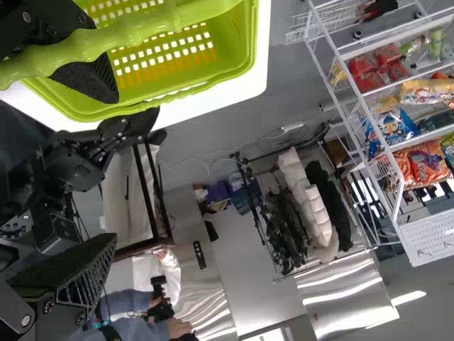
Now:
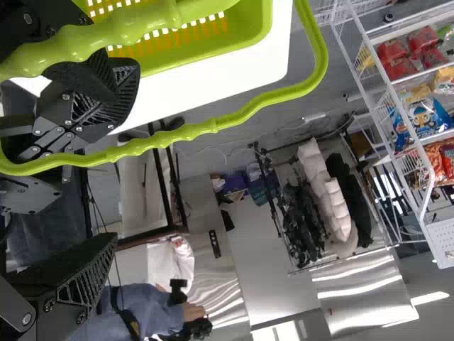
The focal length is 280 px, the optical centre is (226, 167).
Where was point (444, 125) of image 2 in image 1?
[410, 133]
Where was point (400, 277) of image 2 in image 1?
[380, 279]
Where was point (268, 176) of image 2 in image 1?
[250, 185]
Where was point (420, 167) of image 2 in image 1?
[391, 172]
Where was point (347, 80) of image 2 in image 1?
[322, 92]
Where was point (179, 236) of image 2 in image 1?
[164, 249]
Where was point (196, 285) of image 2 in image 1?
[183, 299]
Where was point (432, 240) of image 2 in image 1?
[405, 240]
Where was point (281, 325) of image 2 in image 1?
[268, 333]
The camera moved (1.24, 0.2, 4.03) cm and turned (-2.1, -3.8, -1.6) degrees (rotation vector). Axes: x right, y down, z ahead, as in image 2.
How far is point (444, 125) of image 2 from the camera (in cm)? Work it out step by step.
In image 1: (410, 133)
Lens distortion: small
Without the rotation = (410, 133) rotated by (2.1, 3.8, 1.6) degrees = (440, 126)
Parallax in x = 440 - 444 = -4 px, too small to triangulate
Depth ~ 128.4 cm
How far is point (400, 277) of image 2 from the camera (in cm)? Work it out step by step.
In image 1: (380, 279)
Lens distortion: small
Without the rotation = (380, 279) rotated by (2.1, 3.8, 1.6) degrees = (399, 276)
Parallax in x = 399 - 400 = -1 px, too small to triangulate
Depth ~ 325.2 cm
